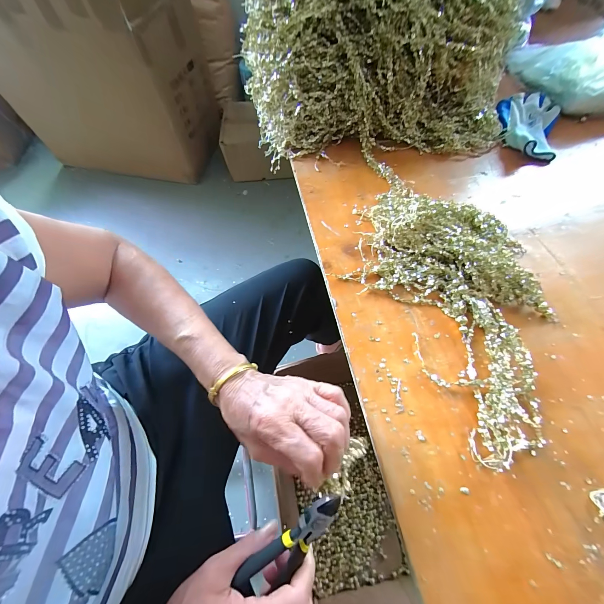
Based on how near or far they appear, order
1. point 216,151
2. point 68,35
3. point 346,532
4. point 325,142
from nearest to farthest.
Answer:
point 325,142, point 346,532, point 68,35, point 216,151

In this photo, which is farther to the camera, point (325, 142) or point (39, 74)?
point (39, 74)

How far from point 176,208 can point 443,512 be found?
4.599 feet

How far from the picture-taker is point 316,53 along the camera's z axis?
0.42 metres

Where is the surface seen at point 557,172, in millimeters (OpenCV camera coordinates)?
(421, -213, 458)

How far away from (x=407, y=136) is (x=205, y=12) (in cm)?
127.2

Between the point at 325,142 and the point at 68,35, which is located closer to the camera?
the point at 325,142

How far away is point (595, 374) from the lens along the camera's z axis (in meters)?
0.30

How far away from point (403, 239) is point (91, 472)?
0.41 meters

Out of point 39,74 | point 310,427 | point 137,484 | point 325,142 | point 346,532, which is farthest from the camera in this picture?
point 39,74

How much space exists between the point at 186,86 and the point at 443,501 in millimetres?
1355

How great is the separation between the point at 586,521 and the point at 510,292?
0.724ft

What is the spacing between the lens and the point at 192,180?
1.25 m

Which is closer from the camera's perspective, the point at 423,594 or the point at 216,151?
the point at 423,594

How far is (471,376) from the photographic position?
0.992 feet

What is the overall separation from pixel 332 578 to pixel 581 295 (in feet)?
2.55

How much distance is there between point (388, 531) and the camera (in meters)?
0.69

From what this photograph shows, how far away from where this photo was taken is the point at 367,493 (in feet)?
2.37

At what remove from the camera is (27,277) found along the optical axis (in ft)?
0.69

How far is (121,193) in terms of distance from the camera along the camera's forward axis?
133.6 centimetres

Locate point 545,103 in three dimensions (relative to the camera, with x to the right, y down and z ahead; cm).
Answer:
(44.9, -36.7, 51.3)

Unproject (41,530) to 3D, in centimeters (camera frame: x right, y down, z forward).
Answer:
(-19.4, 17.1, 20.7)

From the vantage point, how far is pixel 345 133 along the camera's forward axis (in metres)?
0.49
